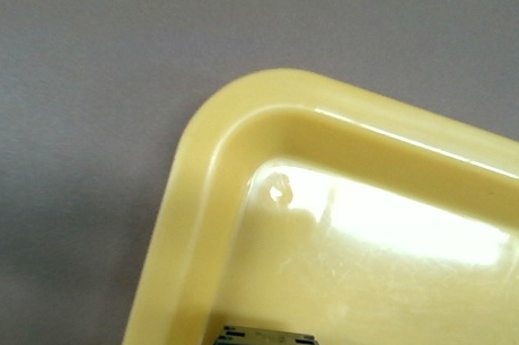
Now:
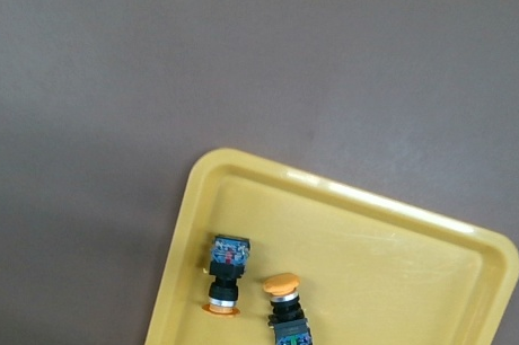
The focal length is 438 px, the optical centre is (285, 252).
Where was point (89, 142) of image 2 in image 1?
out of view
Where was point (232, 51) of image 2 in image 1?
out of view
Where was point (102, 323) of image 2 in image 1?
out of view
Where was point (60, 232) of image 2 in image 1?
out of view
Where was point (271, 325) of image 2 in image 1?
out of view
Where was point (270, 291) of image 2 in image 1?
out of view
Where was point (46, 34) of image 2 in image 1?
out of view
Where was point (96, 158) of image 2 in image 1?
out of view
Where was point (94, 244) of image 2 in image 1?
out of view
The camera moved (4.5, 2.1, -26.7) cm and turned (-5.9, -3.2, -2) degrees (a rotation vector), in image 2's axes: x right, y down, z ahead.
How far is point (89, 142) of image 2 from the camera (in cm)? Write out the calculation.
Match in image 1: out of view, so can't triangulate
Depth: about 42.7 cm
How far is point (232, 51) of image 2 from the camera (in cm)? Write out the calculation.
Match in image 1: out of view, so can't triangulate
Depth: about 41.2 cm
